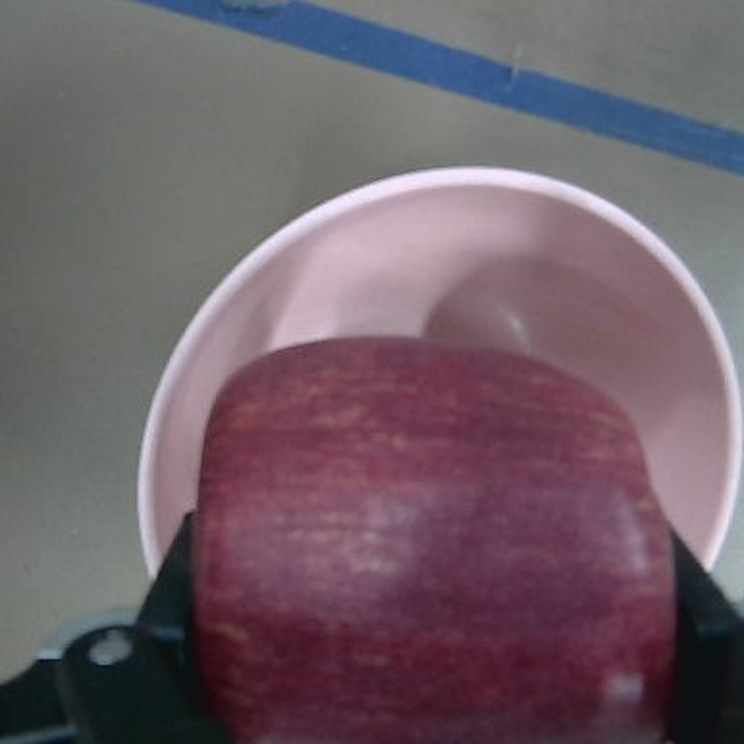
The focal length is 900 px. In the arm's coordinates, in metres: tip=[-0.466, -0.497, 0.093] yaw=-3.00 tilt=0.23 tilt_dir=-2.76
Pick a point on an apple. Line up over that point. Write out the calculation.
Apple: pixel (436, 556)
Going straight down, the gripper lands at: (419, 558)
Gap right in the image ≈ -0.008 m
Gap up in the image ≈ 0.014 m
Image right, in the arm's axes = (cos(yaw), sin(yaw)) = (cos(-3.00), sin(-3.00)) = (-0.990, -0.141)
Image up, in the arm's axes = (-sin(yaw), cos(yaw)) = (0.141, -0.990)
Move = gap right * image right + gap up * image up = -0.008 * (-0.990, -0.141) + 0.014 * (0.141, -0.990) = (0.010, -0.013) m
New position = tip + move = (-0.466, -0.497) + (0.010, -0.013) = (-0.456, -0.510) m
Length of the move = sqrt(0.010^2 + (-0.013)^2) = 0.016 m
Lined up before the move (within 0.02 m)? 0.016 < 0.02, so yes
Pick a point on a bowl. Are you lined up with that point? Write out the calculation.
Bowl: pixel (494, 249)
Going straight down, the gripper lands at: (419, 558)
Gap right in the image ≈ 0.037 m
Gap up in the image ≈ 0.050 m
Image right, in the arm's axes = (cos(yaw), sin(yaw)) = (cos(-3.00), sin(-3.00)) = (-0.990, -0.141)
Image up, in the arm's axes = (-sin(yaw), cos(yaw)) = (0.141, -0.990)
Move = gap right * image right + gap up * image up = 0.037 * (-0.990, -0.141) + 0.050 * (0.141, -0.990) = (-0.030, -0.055) m
New position = tip + move = (-0.466, -0.497) + (-0.030, -0.055) = (-0.496, -0.552) m
Length of the move = sqrt((-0.030)^2 + (-0.055)^2) = 0.063 m
Lined up (within 0.02 m)? 0.063 >= 0.02, so no
